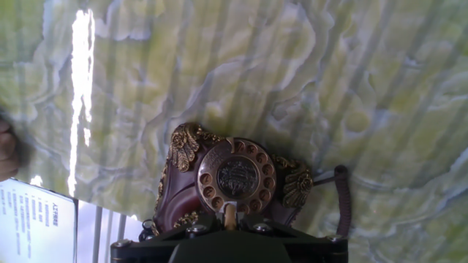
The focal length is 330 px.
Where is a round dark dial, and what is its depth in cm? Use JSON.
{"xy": [235, 176], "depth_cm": 34.4}
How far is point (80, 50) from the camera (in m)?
0.401
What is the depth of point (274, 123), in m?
0.403
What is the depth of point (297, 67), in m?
0.367
